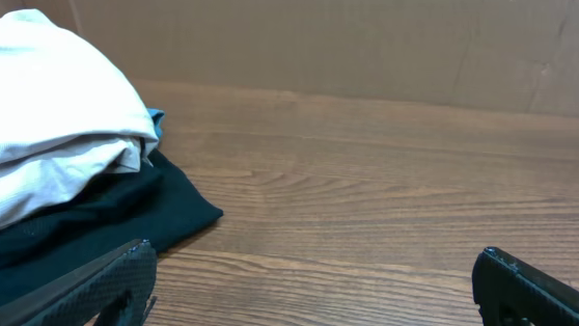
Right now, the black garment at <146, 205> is 10in from the gripper tips.
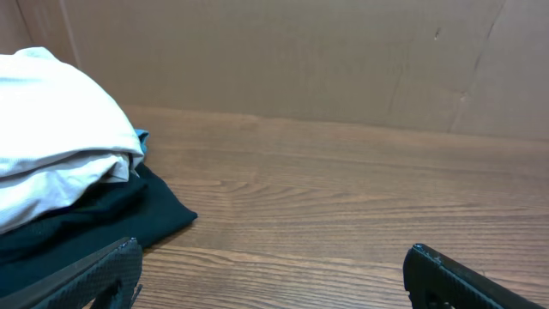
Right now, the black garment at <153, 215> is 9in from the gripper tips.
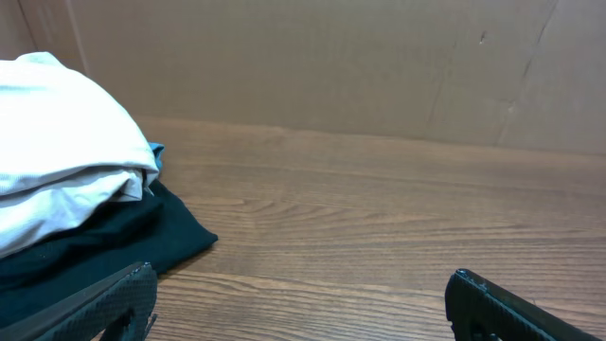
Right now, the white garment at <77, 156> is 9in from the gripper tips.
